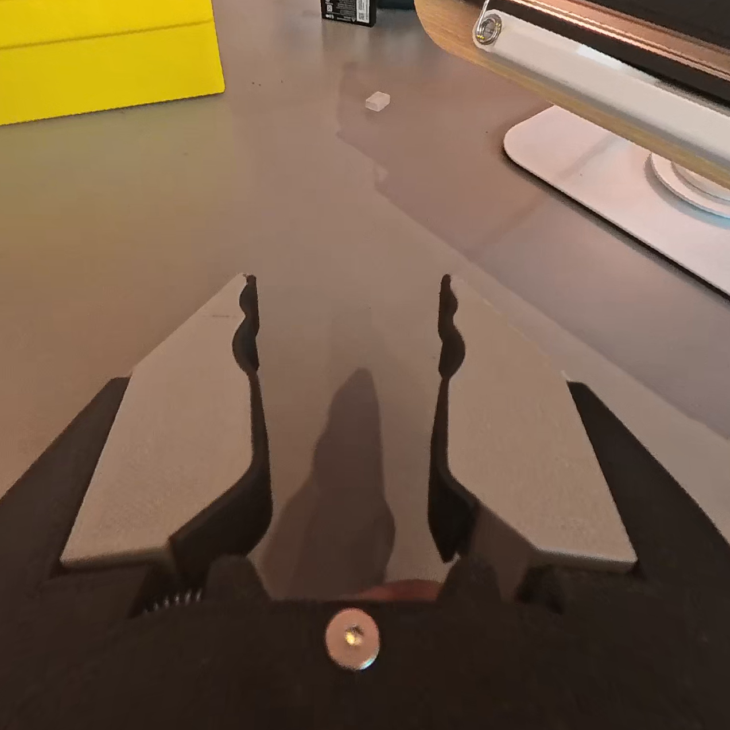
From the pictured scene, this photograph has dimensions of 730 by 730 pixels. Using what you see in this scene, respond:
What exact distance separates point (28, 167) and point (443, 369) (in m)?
0.31

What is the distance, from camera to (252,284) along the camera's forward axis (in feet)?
0.42

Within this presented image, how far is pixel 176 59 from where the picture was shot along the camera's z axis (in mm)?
293

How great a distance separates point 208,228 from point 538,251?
18.3 centimetres

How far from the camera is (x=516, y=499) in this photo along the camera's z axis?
0.07 m

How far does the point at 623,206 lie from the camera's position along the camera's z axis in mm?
259

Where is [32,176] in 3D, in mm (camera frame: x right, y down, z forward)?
(-210, -121, 275)

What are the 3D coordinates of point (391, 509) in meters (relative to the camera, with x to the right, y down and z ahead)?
(0.010, 0.052, 0.178)

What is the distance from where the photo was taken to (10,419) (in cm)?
19.3

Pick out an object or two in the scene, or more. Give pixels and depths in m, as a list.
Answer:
- monitor stand (694, 247): 0.243 m

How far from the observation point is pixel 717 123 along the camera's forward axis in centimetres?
14.8

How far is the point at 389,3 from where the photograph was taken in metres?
0.40

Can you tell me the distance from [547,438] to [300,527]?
0.12 m

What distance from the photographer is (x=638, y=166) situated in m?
0.28

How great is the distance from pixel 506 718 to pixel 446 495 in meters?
0.03
